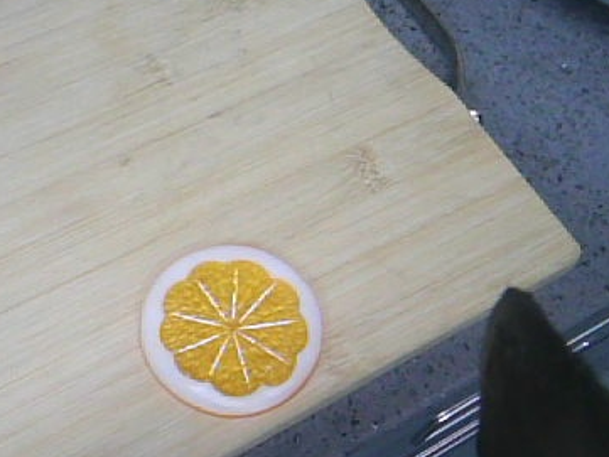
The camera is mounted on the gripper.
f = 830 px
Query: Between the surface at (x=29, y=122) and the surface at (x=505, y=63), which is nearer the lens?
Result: surface at (x=29, y=122)
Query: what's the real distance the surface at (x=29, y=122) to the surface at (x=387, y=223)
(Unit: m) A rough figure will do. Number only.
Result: 0.13
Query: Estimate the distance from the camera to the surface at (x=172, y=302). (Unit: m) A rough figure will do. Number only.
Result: 0.27
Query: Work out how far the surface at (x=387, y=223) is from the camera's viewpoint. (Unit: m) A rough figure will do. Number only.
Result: 0.29
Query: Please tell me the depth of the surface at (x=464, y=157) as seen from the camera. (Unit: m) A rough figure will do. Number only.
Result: 0.31
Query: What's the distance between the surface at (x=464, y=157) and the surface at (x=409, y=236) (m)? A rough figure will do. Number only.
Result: 0.04
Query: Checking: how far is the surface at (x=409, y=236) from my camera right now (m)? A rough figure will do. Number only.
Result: 0.29
